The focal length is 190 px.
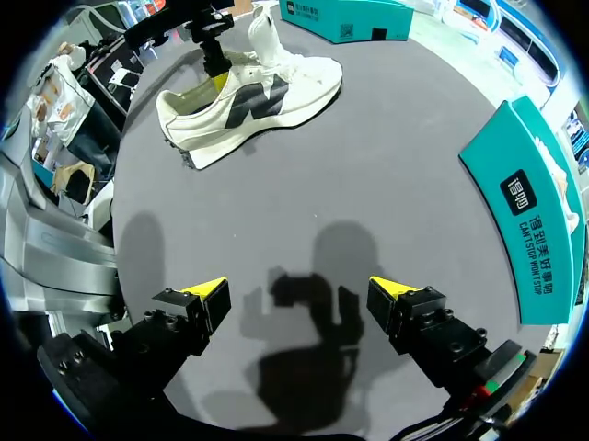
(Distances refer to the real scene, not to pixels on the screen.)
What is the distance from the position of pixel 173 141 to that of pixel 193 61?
0.466 m

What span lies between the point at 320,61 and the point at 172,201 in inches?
12.63

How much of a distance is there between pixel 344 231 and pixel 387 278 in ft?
0.250

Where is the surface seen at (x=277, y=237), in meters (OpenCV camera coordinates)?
(-0.025, 0.030, 0.222)

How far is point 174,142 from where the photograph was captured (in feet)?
0.697

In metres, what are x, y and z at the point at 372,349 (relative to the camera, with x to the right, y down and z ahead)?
(0.084, 0.158, 0.170)

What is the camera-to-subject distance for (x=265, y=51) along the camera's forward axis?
0.174m

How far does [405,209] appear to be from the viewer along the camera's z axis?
218 mm

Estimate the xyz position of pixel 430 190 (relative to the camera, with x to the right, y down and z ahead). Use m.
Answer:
(0.179, -0.028, 0.222)

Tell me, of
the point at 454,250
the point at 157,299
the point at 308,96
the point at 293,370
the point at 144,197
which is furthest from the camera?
the point at 144,197

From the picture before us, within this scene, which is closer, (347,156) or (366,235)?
(366,235)

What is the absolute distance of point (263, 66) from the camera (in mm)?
190

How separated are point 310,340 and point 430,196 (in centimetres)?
23.4

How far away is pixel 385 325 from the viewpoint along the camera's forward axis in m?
0.083

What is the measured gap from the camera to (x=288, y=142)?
0.862 ft

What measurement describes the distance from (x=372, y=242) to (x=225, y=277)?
0.176m

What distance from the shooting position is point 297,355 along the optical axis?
0.578 feet

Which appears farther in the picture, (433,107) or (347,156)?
(433,107)

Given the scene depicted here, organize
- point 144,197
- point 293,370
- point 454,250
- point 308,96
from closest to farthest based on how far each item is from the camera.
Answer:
point 293,370 → point 454,250 → point 308,96 → point 144,197

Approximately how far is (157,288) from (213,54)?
0.327 m

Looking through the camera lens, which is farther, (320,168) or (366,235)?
(320,168)

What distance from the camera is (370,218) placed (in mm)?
219

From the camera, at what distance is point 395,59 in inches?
12.91
